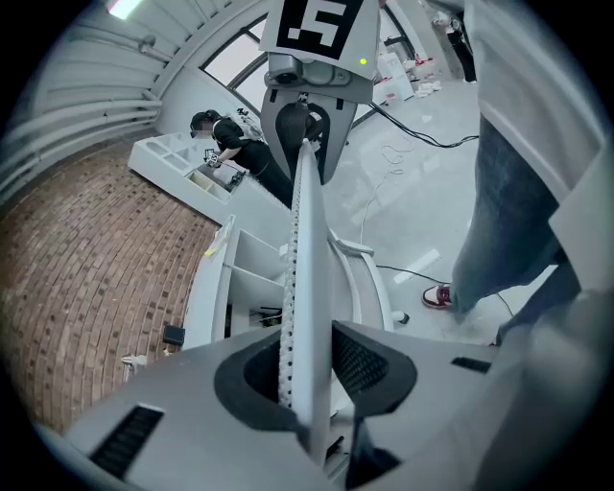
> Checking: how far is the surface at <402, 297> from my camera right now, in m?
0.726 m
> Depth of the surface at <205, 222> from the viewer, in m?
1.408 m
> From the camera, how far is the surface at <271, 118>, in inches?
4.6 in
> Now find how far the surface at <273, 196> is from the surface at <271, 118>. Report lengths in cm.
165.3 cm
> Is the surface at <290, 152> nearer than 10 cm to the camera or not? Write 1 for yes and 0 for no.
0
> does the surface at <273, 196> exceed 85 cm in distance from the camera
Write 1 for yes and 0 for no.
1
